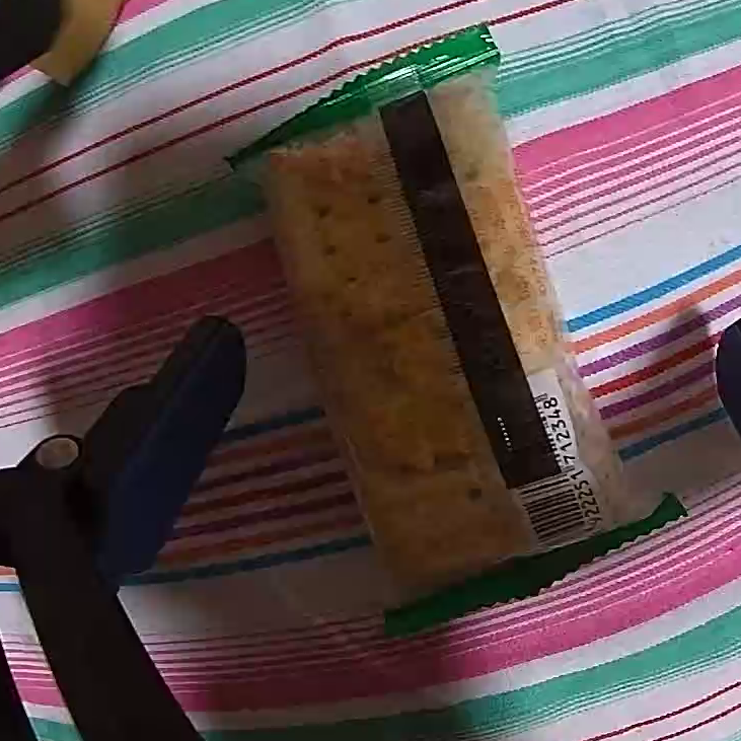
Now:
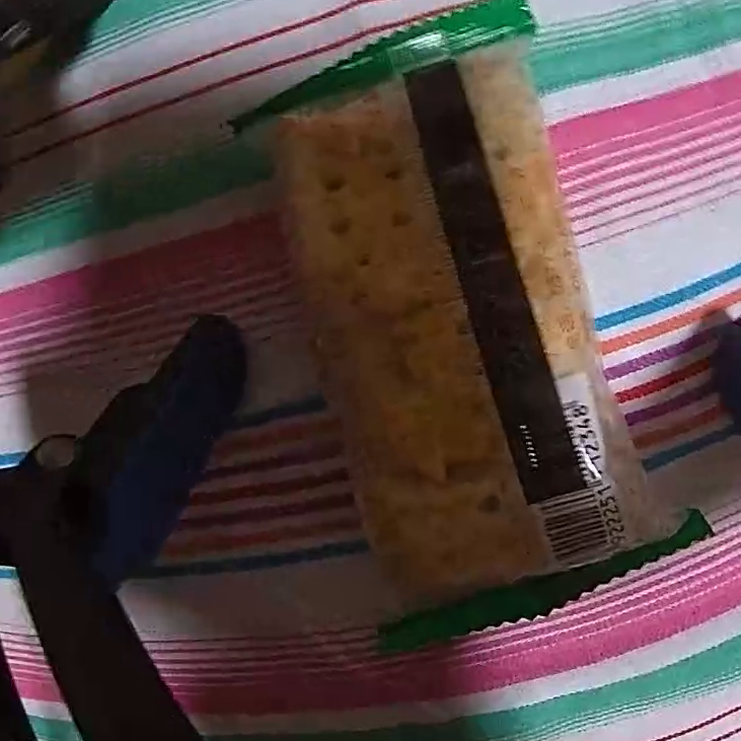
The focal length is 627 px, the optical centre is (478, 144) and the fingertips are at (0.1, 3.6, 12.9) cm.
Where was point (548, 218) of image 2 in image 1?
[515, 231]
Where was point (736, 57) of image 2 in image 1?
[693, 70]
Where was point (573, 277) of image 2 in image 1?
[539, 282]
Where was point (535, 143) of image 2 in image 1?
[501, 164]
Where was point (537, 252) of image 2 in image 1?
[506, 262]
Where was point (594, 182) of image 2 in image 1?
[560, 196]
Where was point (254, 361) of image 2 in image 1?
[256, 373]
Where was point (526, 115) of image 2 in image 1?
[492, 138]
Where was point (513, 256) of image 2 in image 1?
[485, 267]
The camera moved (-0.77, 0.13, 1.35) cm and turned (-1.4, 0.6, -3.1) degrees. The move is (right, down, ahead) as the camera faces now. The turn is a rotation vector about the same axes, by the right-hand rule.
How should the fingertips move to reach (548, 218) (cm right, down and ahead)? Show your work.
In image 1: (515, 231)
Lens distortion: small
Without the rotation = (515, 231) rotated by (1.4, -0.6, 3.1) degrees = (504, 217)
Shift in x = 504 − 548 = -44 px
Pixels from centre = 504 − 478 = 26 px
Depth = (focal length × move right − pixels from centre × move ahead) ÷ shift = (627 × (-0.77) − 26 × 1.35) ÷ (-44) = (-482.79 − 35.1) ÷ (-44) = -517.89 ÷ (-44) = 11.8 cm
Right of the camera = (x − centre x) × depth ÷ focal length = (548 − 478) × 11.8 ÷ 627 = 1.3 cm
Down from the camera = (y − centre y) × depth ÷ focal length = (218 − 144) × 11.8 ÷ 627 = 1.4 cm
From the fingertips = (right, down, depth) − fingertips = (1.3, 1.4, 11.8) − (0.1, 3.6, 12.9) = (1.2, -2.2, -1.1) cm
Between the fingers? no
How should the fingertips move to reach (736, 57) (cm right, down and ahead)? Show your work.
In image 1: (693, 70)
Lens distortion: too large to triangulate
Estimated depth ≈ 14.6 cm
Right of the camera ≈ 6.4 cm
Down from the camera ≈ -2.2 cm
From the fingertips = (right, down, depth) − fingertips = (6.4, -2.2, 14.6) − (0.1, 3.6, 12.9) = (6.3, -5.8, 1.7) cm
Between the fingers? no
